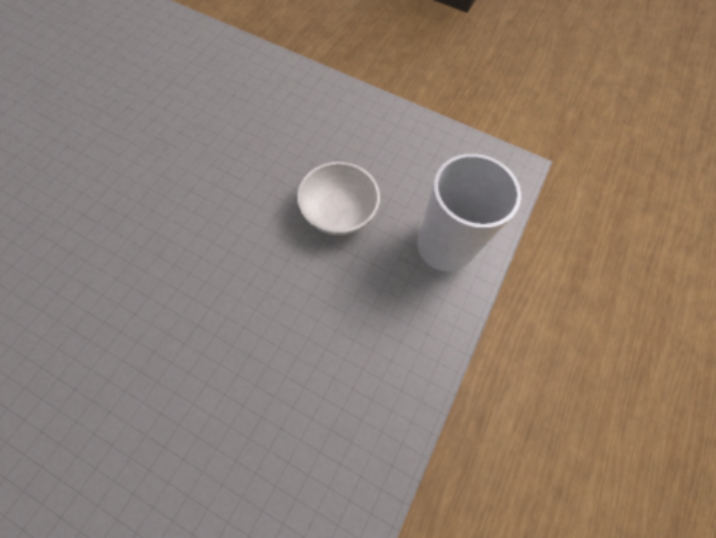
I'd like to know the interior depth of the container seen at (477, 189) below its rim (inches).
approximately 4.0 inches
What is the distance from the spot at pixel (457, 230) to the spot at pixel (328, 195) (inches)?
approximately 6.6 inches
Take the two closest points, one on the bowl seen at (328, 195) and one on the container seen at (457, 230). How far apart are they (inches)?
approximately 1.8 inches
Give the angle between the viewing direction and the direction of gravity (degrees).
approximately 23 degrees
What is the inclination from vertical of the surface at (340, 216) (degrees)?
approximately 90 degrees
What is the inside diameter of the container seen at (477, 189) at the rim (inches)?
approximately 2.6 inches
